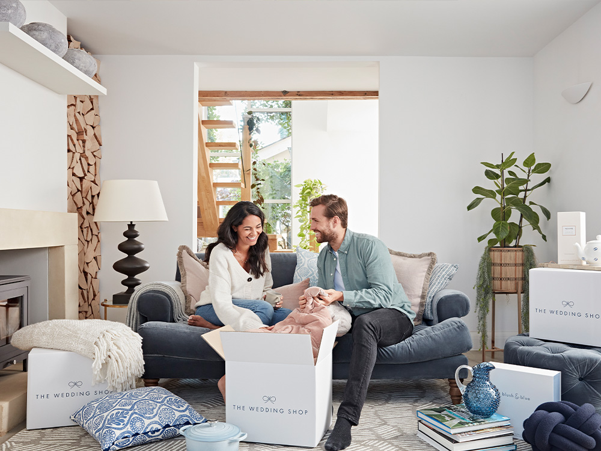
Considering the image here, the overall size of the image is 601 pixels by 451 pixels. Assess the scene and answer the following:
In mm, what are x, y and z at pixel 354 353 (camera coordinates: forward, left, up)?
(2189, -243, -580)

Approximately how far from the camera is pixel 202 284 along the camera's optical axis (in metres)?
2.91

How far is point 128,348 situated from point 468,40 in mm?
3273

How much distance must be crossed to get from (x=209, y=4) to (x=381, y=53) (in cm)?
155

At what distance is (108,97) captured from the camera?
405cm

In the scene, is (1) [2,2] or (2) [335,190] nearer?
(1) [2,2]

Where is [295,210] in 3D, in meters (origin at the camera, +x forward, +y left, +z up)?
(6.93, 0.06, 0.22)

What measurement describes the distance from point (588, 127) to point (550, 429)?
2.34 meters

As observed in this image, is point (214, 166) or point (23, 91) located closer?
point (23, 91)

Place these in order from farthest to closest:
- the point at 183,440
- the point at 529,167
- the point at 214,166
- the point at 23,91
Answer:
the point at 214,166 → the point at 529,167 → the point at 23,91 → the point at 183,440

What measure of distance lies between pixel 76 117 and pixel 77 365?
2.15m

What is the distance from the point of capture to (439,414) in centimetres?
205

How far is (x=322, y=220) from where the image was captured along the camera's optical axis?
101 inches

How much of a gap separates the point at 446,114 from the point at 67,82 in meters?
2.91

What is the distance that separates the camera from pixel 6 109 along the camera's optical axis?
2697 mm

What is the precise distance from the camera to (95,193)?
3.95m

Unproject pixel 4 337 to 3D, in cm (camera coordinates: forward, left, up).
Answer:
(254, 155, -59)

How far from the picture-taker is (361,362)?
2152 mm

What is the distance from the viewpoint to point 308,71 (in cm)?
457

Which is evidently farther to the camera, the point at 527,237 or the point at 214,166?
the point at 214,166

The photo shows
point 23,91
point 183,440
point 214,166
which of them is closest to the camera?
point 183,440

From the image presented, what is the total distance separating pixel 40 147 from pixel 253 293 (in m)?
1.66

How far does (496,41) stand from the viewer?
12.4 feet
